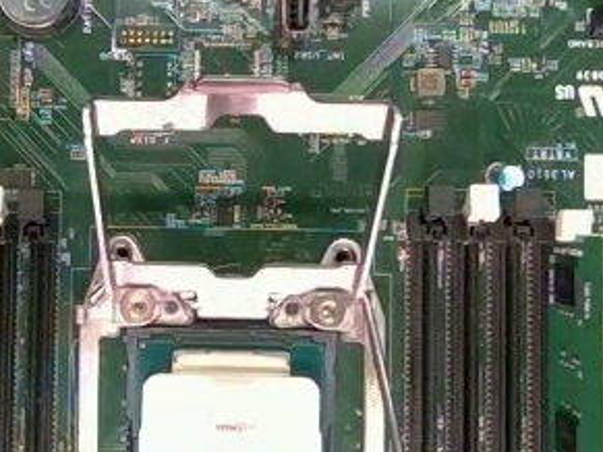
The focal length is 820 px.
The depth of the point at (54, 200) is 0.202m.
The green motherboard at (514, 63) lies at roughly 0.214m from the camera.
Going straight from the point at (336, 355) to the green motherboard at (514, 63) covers 0.086m.
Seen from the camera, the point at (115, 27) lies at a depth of 0.203m.
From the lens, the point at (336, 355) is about 0.207m away.
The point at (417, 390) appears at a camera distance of 0.210m.
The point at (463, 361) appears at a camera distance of 0.210m.
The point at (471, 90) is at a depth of 0.213m.
